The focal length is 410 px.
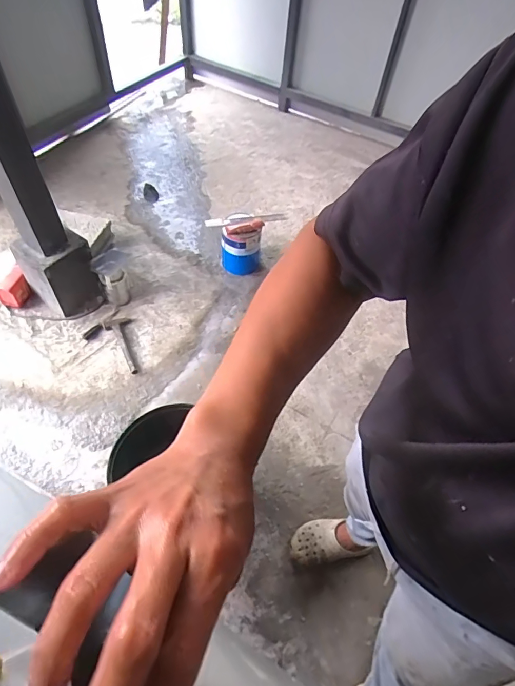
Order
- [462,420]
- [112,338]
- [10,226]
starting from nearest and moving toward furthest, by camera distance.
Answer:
1. [462,420]
2. [112,338]
3. [10,226]

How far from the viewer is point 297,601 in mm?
1058

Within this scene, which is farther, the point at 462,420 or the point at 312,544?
the point at 312,544

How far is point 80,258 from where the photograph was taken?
139.3cm

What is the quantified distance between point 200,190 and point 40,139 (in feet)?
2.705

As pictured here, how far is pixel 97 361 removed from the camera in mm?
1415

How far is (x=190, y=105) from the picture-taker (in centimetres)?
245.8

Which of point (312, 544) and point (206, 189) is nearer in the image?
point (312, 544)

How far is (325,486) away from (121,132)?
6.837 feet

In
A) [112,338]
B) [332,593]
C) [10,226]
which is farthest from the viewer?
[10,226]

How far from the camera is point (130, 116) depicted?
89.49 inches

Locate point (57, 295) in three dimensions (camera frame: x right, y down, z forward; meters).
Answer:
(-0.691, -0.166, 1.417)

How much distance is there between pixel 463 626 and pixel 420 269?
43.4 centimetres

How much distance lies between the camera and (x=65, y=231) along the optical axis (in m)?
1.343

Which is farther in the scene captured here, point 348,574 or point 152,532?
point 348,574

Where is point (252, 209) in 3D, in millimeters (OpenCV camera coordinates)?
(-25, -626, 1925)

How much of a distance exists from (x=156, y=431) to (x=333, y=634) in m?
0.671

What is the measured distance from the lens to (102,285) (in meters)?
1.478

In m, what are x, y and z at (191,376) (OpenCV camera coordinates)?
(-0.229, 0.116, 1.413)

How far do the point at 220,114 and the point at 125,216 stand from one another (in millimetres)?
1031

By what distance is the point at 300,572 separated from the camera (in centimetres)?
110.3

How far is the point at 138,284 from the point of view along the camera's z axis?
1.635 meters

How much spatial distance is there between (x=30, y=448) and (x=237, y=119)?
6.902 feet
